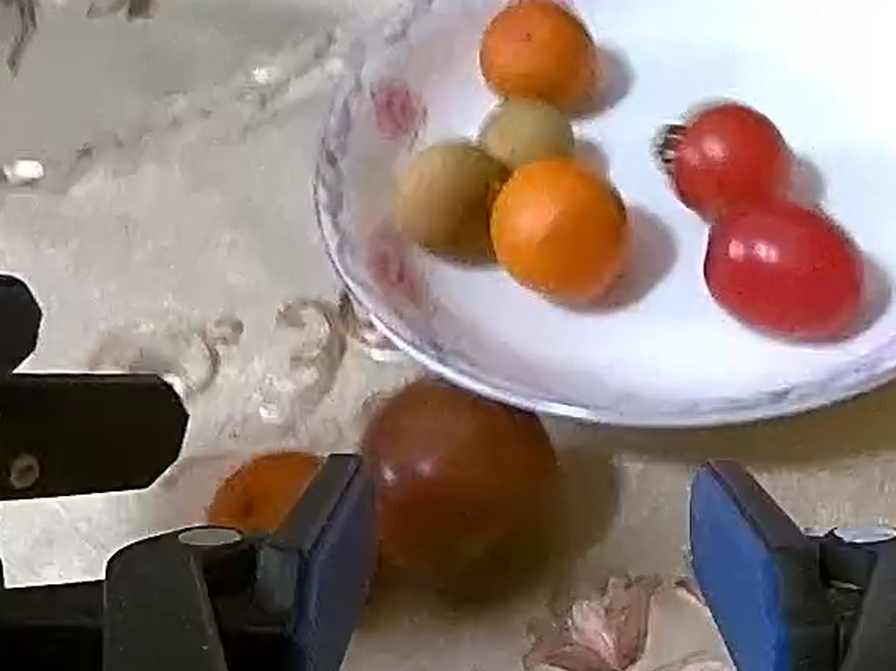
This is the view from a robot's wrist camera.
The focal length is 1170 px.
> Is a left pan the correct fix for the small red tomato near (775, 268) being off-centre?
No.
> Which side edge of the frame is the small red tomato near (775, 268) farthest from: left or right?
Left.
